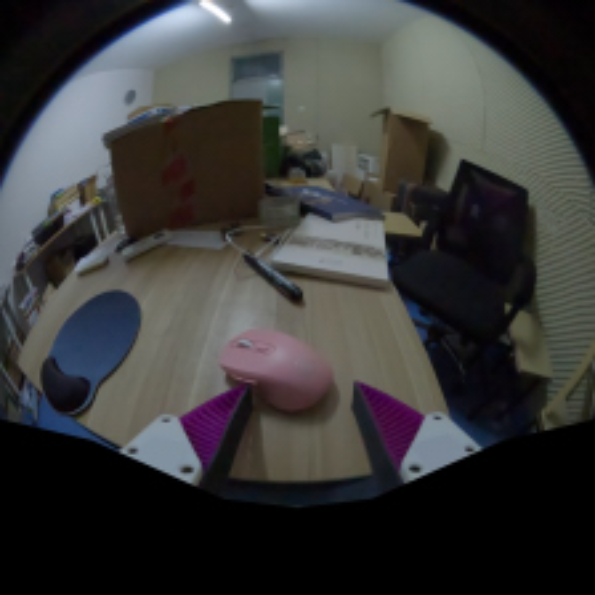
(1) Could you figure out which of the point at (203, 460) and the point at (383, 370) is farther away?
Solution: point at (383, 370)
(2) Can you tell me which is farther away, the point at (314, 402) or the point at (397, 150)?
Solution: point at (397, 150)
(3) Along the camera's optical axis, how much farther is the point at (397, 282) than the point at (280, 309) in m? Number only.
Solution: 0.553
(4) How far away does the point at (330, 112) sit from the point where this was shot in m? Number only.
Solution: 2.671
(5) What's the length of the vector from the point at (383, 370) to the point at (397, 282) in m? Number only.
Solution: 0.707
